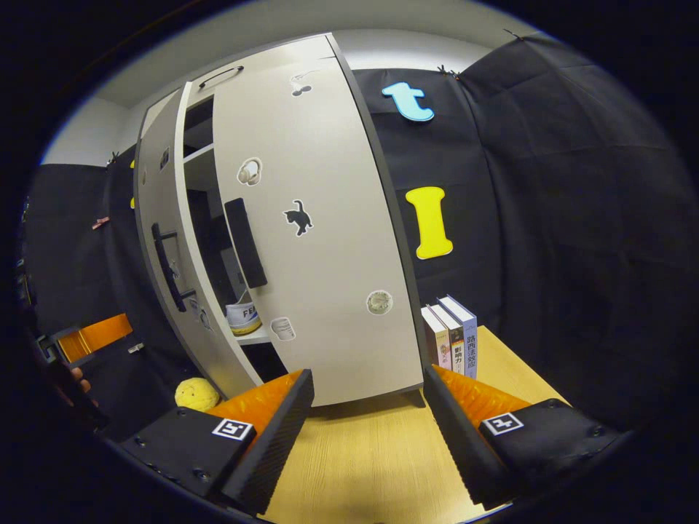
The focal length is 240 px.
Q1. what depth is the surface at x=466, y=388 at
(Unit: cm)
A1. 9.2 centimeters from the camera.

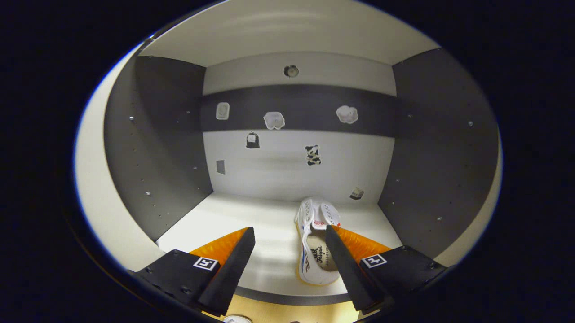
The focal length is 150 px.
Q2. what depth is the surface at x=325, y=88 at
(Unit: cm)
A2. 26.5 centimeters from the camera.

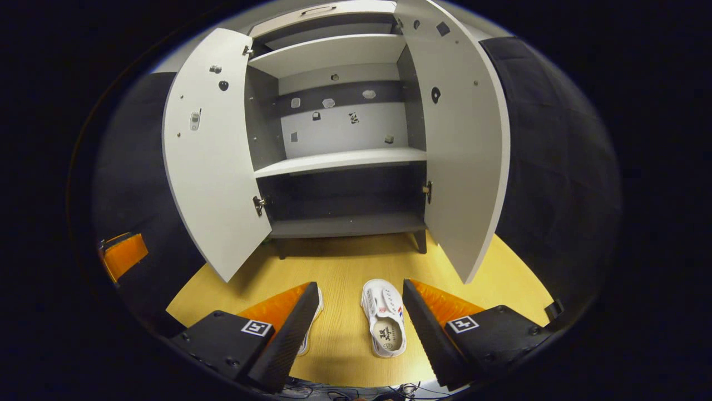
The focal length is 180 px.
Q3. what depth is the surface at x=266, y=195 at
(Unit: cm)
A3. 49.3 centimeters from the camera.

